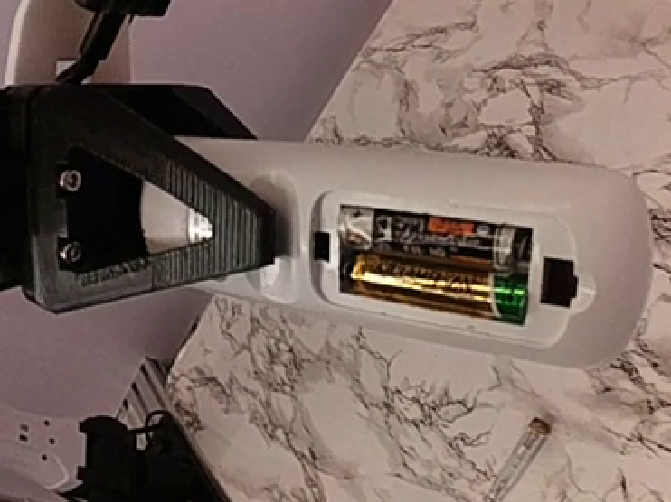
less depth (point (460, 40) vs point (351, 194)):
point (351, 194)
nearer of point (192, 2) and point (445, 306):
point (445, 306)
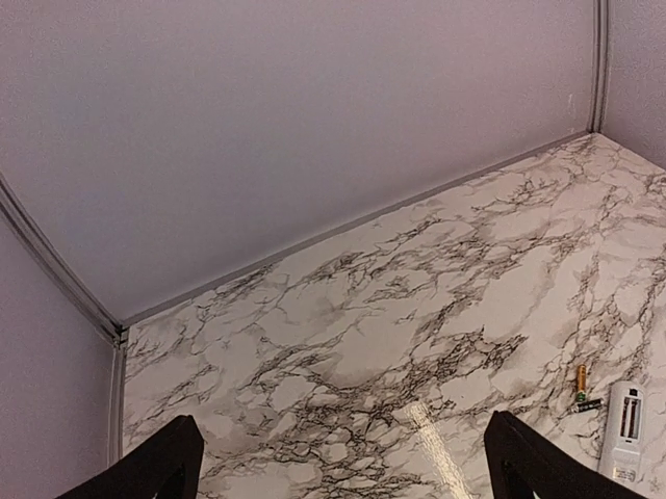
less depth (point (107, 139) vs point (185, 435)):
point (185, 435)
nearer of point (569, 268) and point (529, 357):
point (529, 357)
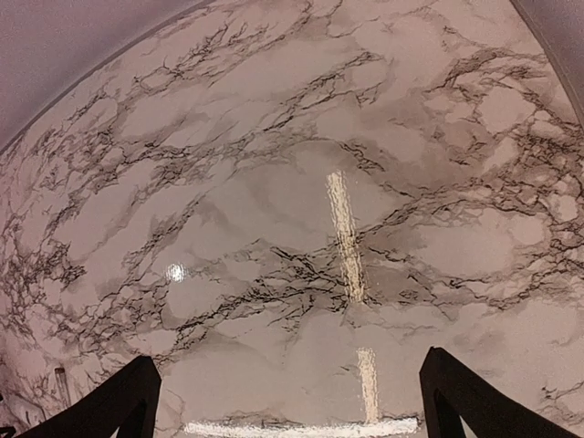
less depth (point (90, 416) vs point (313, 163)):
point (90, 416)
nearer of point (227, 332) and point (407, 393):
point (407, 393)
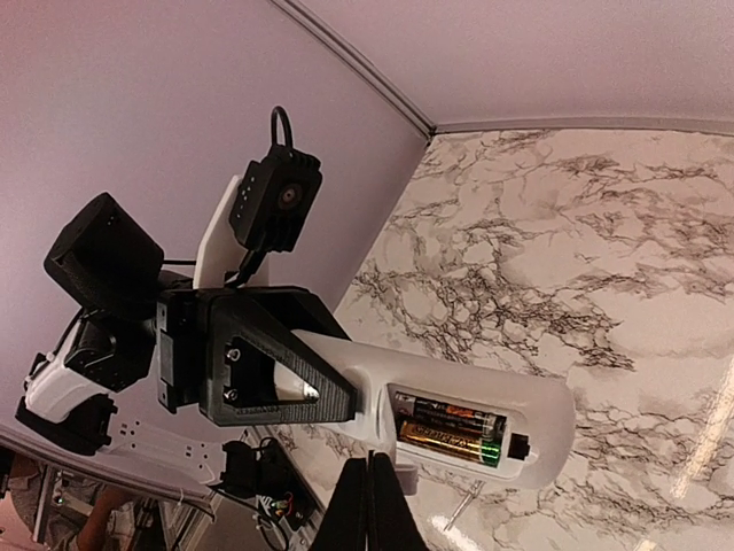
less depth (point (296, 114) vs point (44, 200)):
point (44, 200)
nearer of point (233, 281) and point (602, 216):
point (233, 281)
